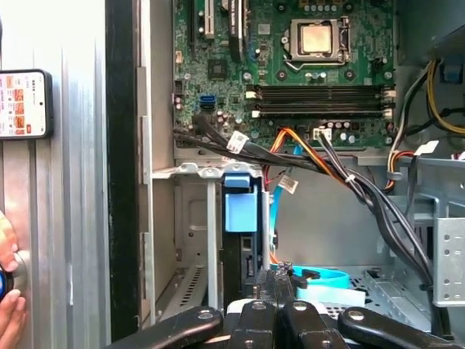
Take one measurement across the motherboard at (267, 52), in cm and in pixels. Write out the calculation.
Physical span ≈ 24.0 cm
Edge pixels: (175, 52), (393, 52)
Span in the image = 393 - 175 = 218 px
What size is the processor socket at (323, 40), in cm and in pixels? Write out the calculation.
Physical span ≈ 7.4 cm
Edge pixels: (282, 42), (349, 40)
Span in the image = sqrt((349 - 282)^2 + (42 - 40)^2) = 67 px
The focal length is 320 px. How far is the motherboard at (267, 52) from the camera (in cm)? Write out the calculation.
Depth = focal length * physical span / span in the image = 320 * 24.0 / 218 = 35.2 cm
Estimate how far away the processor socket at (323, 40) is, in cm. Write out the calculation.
Depth = focal length * physical span / span in the image = 320 * 7.4 / 67 = 35.3 cm
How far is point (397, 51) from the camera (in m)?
0.364
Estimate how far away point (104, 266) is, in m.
0.379
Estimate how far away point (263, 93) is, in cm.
34.7
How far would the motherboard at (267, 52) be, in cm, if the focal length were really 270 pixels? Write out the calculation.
Depth = focal length * physical span / span in the image = 270 * 24.0 / 218 = 29.7 cm
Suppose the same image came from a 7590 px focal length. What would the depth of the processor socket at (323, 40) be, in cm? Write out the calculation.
Depth = focal length * physical span / span in the image = 7590 * 7.4 / 67 = 838.3 cm
